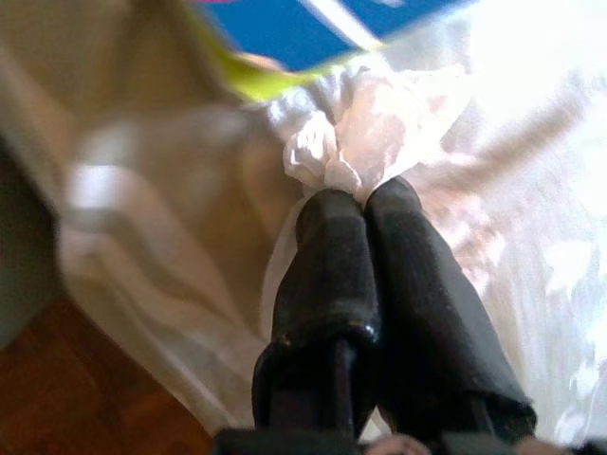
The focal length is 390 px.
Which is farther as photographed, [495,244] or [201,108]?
[495,244]

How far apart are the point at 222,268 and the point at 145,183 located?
1.15 inches

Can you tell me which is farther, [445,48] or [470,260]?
[470,260]

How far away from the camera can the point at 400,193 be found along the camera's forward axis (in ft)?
0.284

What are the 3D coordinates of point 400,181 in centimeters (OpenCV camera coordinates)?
(2.4, -1.0, 9.3)

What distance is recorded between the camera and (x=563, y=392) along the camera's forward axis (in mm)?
177

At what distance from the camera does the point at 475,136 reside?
10.2 cm

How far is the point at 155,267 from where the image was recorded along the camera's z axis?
0.337 feet

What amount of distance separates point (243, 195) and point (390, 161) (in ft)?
0.121

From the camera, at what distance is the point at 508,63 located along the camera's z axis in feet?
0.325

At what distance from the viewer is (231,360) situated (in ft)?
0.383

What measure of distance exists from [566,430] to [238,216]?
8.27 inches

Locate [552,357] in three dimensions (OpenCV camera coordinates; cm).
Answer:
(10.6, 5.7, 15.8)

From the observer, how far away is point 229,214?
9.6cm

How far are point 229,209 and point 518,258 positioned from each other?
90mm

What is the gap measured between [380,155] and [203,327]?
0.069 meters

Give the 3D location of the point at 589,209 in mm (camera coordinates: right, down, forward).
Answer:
(97, -5, 127)

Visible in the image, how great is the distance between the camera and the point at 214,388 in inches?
4.76

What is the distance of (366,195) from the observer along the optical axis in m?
0.089

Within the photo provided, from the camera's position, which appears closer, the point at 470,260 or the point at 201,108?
the point at 201,108

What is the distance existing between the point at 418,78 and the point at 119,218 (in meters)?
0.083
